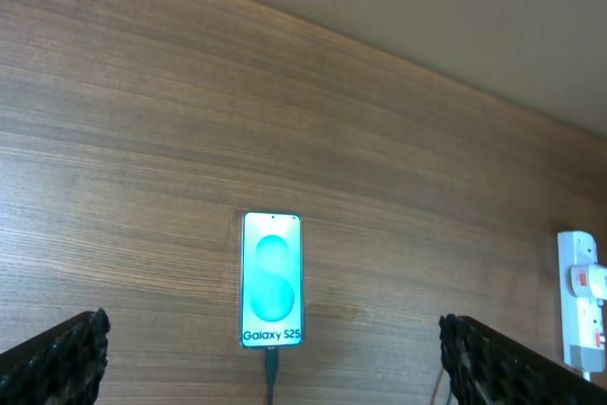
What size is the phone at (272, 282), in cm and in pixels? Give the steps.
Physical size ≈ 14.4 cm
Endpoints: (272, 213), (272, 345)
Apparent size = 345 − 213 = 132 px
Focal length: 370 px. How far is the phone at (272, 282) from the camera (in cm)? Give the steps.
Distance from the camera = focal length × physical size ÷ apparent size = 370 × 14.4 ÷ 132 = 40.4 cm
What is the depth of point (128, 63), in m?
0.404
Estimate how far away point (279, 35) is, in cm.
47.9
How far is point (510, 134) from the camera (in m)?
0.592
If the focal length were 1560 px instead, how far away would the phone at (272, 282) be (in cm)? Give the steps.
Distance from the camera = focal length × physical size ÷ apparent size = 1560 × 14.4 ÷ 132 = 170.2 cm
